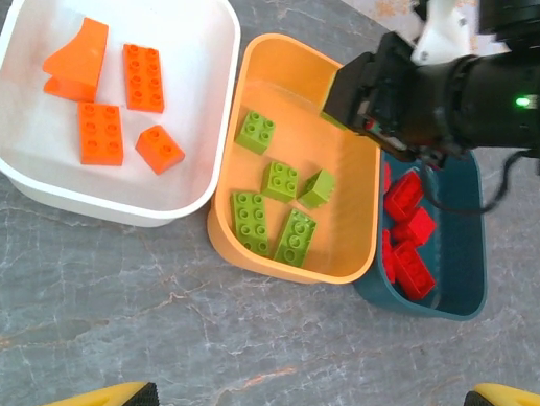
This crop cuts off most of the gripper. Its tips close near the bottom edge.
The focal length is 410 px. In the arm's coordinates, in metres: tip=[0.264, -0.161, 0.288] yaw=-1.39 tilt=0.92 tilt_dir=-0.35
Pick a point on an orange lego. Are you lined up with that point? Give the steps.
Orange lego: at (73, 67)
Spot straight below the gripper: (120, 389)
Gap right in the picture ≈ -0.070 m
Gap up in the picture ≈ 0.248 m
Picture right, in the arm's axes = (cos(yaw), sin(yaw)) = (cos(-1.39), sin(-1.39)) = (0.180, -0.984)
Picture up, in the arm's axes = (-sin(yaw), cos(yaw)) = (0.984, 0.180)
Move = gap right × picture right + gap up × picture up = -0.070 × (0.180, -0.984) + 0.248 × (0.984, 0.180) = (0.231, 0.114) m
New position = tip + move = (0.264, -0.161) + (0.231, 0.114) = (0.495, -0.047) m
Length of the move = √(0.231² + 0.114²) = 0.258 m
Lined up (within 0.02 m)? 0.258 ≥ 0.02, so no
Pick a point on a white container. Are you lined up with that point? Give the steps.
White container: at (26, 127)
Spot straight below the gripper: (120, 389)
Gap right in the picture ≈ -0.094 m
Gap up in the picture ≈ 0.201 m
Picture right, in the arm's axes = (cos(yaw), sin(yaw)) = (cos(-1.39), sin(-1.39)) = (0.180, -0.984)
Picture up, in the arm's axes = (-sin(yaw), cos(yaw)) = (0.984, 0.180)
Move = gap right × picture right + gap up × picture up = -0.094 × (0.180, -0.984) + 0.201 × (0.984, 0.180) = (0.181, 0.129) m
New position = tip + move = (0.264, -0.161) + (0.181, 0.129) = (0.445, -0.032) m
Length of the move = √(0.181² + 0.129²) = 0.222 m
Lined up (within 0.02 m)? 0.222 ≥ 0.02, so no
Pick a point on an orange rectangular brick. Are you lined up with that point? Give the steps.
Orange rectangular brick: at (100, 137)
Spot straight below the gripper: (120, 389)
Gap right in the picture ≈ -0.042 m
Gap up in the picture ≈ 0.199 m
Picture right, in the arm's axes = (cos(yaw), sin(yaw)) = (cos(-1.39), sin(-1.39)) = (0.180, -0.984)
Picture up, in the arm's axes = (-sin(yaw), cos(yaw)) = (0.984, 0.180)
Move = gap right × picture right + gap up × picture up = -0.042 × (0.180, -0.984) + 0.199 × (0.984, 0.180) = (0.188, 0.077) m
New position = tip + move = (0.264, -0.161) + (0.188, 0.077) = (0.452, -0.084) m
Length of the move = √(0.188² + 0.077²) = 0.203 m
Lined up (within 0.02 m)? 0.203 ≥ 0.02, so no
